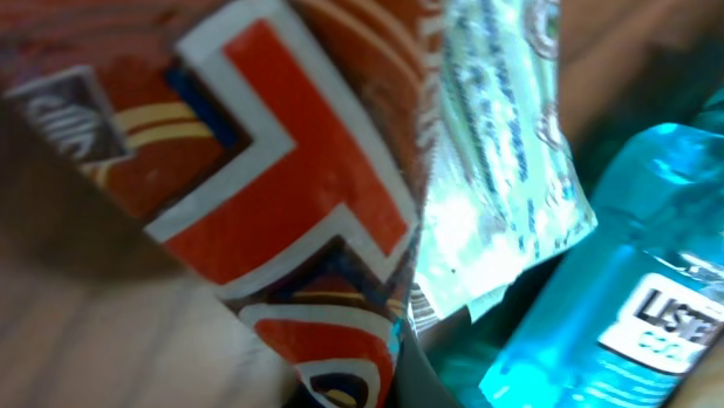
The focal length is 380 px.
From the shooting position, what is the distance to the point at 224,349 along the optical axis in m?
0.106

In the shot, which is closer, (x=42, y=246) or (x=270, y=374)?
(x=42, y=246)

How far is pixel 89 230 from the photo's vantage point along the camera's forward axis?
0.083 meters

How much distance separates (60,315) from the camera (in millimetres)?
87

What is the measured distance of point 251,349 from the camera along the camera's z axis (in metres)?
0.109

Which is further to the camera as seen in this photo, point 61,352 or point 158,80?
point 61,352

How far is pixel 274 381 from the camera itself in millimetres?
117

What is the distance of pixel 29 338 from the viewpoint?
86mm

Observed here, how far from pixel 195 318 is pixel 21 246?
4.1 centimetres

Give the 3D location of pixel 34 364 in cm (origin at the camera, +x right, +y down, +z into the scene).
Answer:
(-7.7, 3.8, 8.9)

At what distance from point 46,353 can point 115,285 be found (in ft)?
0.075

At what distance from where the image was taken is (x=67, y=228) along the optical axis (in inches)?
3.18

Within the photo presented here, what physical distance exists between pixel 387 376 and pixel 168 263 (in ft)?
0.202

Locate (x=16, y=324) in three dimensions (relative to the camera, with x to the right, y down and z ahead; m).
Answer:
(-0.077, 0.027, 0.084)

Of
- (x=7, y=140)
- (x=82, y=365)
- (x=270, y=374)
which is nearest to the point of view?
(x=7, y=140)

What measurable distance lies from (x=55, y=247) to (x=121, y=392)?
4.5 centimetres

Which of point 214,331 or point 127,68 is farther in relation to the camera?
point 214,331

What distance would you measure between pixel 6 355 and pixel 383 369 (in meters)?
0.088

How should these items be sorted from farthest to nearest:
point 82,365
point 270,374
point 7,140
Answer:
1. point 270,374
2. point 82,365
3. point 7,140

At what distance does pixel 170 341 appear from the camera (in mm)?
100

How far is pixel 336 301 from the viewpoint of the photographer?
6.2 centimetres

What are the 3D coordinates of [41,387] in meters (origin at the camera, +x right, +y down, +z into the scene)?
(-0.078, 0.045, 0.092)
